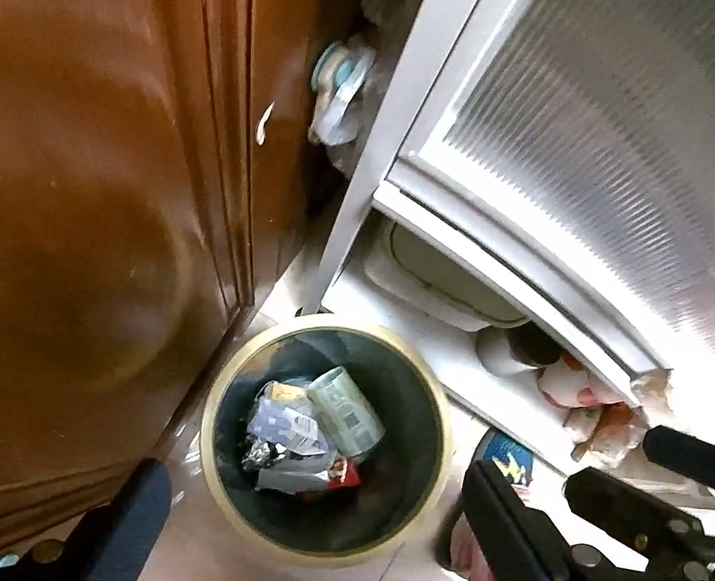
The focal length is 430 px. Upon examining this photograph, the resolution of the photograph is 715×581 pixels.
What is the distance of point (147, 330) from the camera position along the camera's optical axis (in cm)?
24.7

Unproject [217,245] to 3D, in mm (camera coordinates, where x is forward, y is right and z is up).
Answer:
(283, -94, 33)

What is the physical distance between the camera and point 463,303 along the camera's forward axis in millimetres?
421

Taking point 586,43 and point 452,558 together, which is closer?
point 586,43

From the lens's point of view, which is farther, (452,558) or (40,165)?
(452,558)

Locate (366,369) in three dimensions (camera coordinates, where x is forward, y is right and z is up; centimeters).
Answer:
(50.4, 1.1, -9.3)

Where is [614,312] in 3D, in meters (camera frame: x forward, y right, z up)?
(0.244, 0.166, -0.009)

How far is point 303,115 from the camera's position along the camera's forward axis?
0.882ft

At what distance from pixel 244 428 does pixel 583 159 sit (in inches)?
18.18

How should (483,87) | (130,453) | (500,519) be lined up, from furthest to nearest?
1. (130,453)
2. (483,87)
3. (500,519)

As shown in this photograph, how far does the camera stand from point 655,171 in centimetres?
16.7

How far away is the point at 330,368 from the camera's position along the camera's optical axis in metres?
0.541

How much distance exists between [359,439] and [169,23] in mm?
481

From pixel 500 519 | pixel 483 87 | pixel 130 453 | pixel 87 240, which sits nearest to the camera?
pixel 500 519

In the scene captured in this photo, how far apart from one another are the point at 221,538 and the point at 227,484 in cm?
21.3

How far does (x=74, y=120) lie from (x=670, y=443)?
0.252 meters

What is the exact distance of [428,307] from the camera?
482 mm

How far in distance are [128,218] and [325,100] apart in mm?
153

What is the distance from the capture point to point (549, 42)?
0.491 ft

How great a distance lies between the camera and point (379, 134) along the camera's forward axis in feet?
0.786

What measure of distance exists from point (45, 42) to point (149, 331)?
0.690ft

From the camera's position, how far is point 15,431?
141 millimetres

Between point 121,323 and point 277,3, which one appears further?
point 121,323
